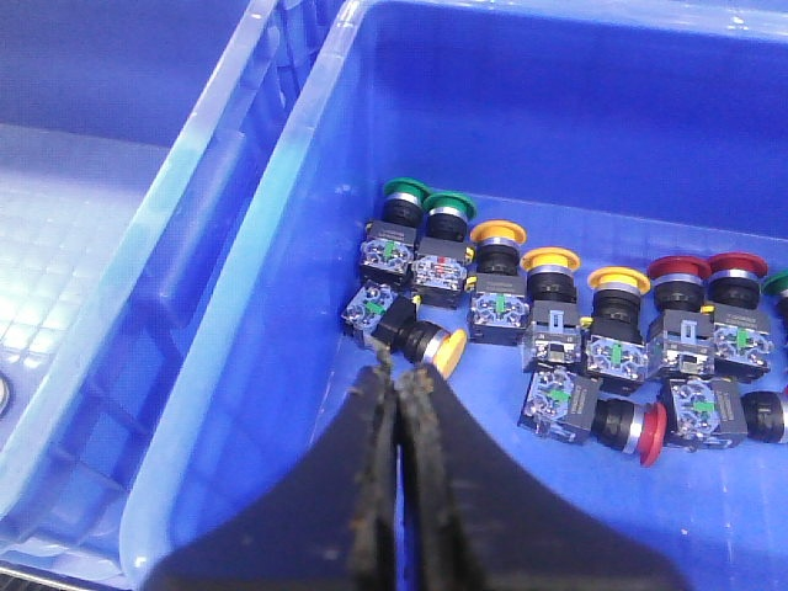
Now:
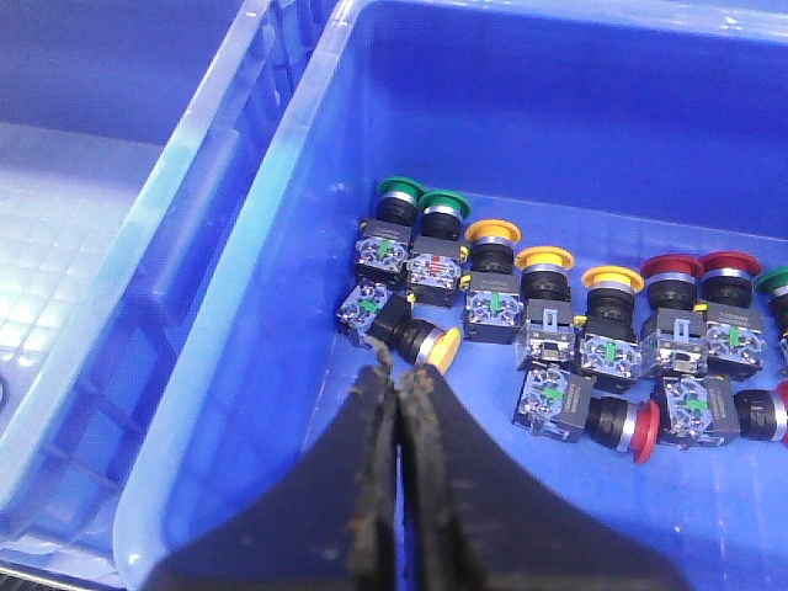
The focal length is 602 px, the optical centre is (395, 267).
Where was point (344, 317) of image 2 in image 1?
[349, 318]
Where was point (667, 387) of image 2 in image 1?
[674, 389]
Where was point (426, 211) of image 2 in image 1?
[431, 212]
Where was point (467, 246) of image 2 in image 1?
[472, 248]
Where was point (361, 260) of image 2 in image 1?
[366, 261]
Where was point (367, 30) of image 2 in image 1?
[372, 31]
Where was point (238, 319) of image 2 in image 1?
[244, 321]
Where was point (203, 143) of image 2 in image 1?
[209, 145]
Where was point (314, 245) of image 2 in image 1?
[320, 247]
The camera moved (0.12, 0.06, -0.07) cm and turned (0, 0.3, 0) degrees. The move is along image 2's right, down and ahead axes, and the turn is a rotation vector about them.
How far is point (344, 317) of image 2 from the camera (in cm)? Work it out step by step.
Same point in image 1: (349, 318)
Lens distortion: small
Corrected for the turn = (349, 318) rotated by (0, -0.3, 0) degrees = (346, 318)
Parallax in x = 346 - 344 = 2 px, too small to triangulate
Depth ≈ 38.5 cm
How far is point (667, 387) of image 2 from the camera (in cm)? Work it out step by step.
Same point in image 1: (674, 389)
Lens distortion: small
Corrected for the turn = (674, 389) rotated by (0, -0.3, 0) degrees = (670, 389)
Parallax in x = 670 - 667 = 3 px, too small to triangulate
Depth ≈ 36.1 cm
